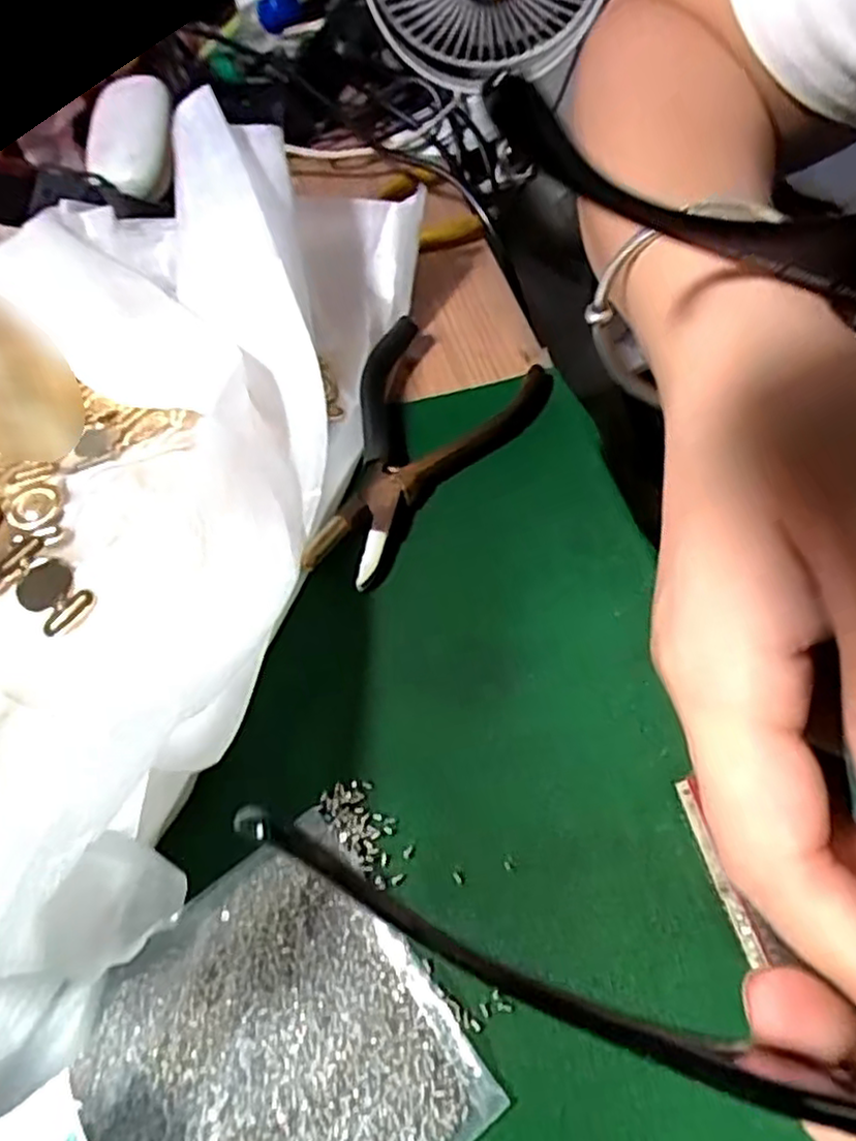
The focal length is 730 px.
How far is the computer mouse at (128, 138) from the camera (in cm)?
47.2
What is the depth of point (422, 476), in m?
0.304
